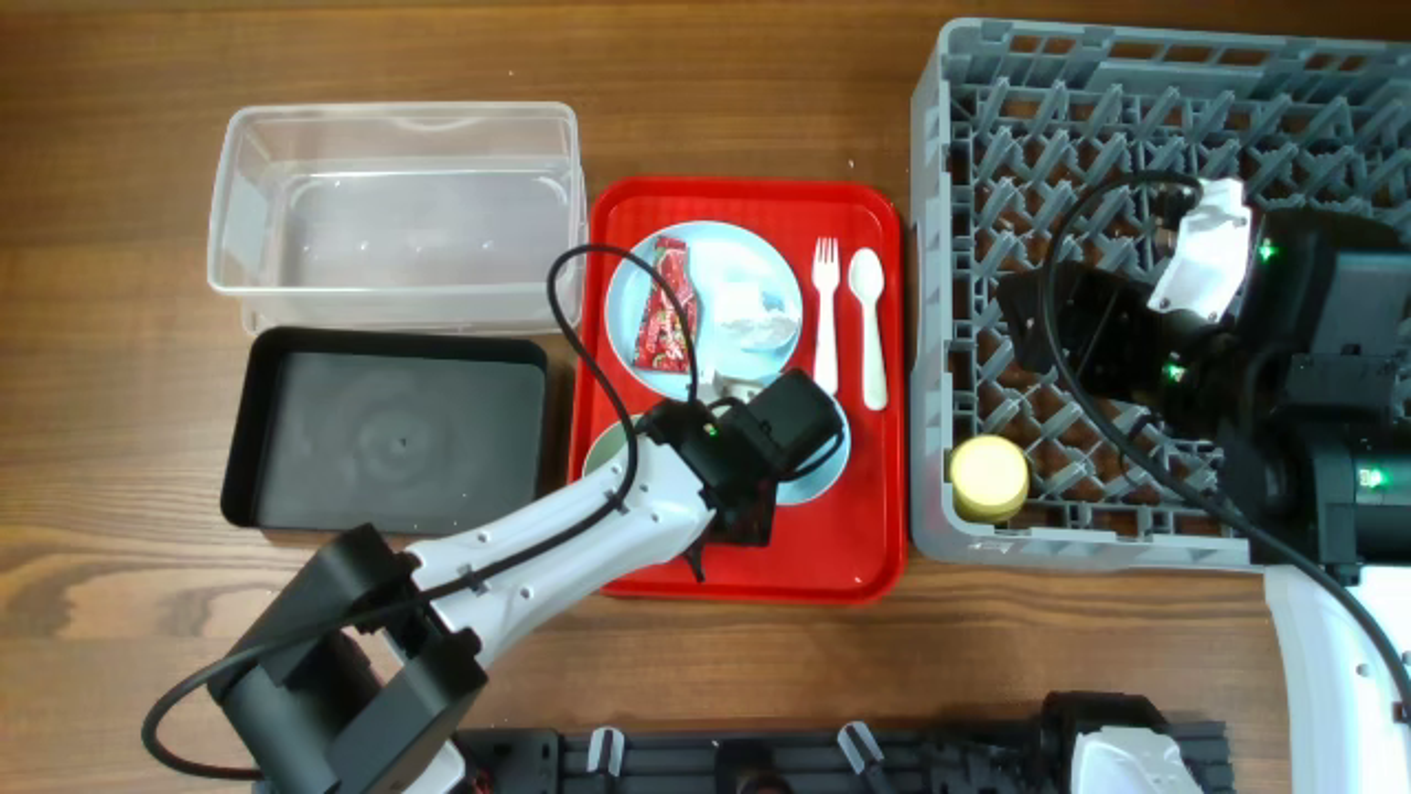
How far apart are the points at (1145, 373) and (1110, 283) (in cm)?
5.3
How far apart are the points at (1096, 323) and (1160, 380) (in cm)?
4.5
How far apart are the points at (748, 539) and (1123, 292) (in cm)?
32.9
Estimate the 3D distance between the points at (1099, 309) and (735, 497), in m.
0.226
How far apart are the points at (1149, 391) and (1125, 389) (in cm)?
2.4
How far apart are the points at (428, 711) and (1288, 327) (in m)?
0.421
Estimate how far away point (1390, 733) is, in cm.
39.9
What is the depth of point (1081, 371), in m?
0.563
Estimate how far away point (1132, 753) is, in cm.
64.9
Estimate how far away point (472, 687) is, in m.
0.418
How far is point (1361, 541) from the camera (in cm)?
41.1
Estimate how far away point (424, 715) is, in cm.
41.2
